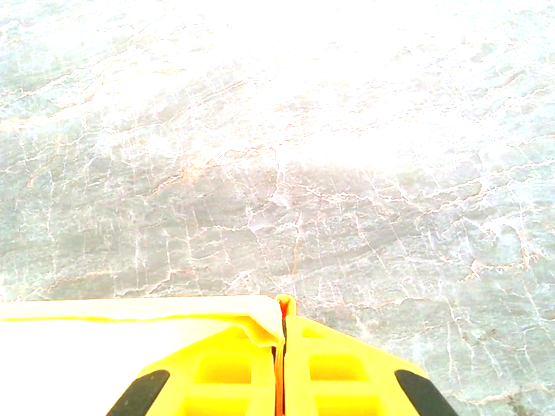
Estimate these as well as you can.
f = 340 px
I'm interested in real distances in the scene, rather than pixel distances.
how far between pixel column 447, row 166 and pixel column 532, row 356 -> Roughly 119mm in a straight line.
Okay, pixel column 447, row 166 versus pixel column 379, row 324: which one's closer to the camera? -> Should be pixel column 379, row 324.
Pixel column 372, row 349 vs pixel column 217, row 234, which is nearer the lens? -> Pixel column 372, row 349, by the look of it.
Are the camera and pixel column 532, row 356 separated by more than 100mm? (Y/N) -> Y
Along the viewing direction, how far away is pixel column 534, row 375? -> The depth is 179mm.
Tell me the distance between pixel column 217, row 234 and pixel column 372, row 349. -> About 164mm.
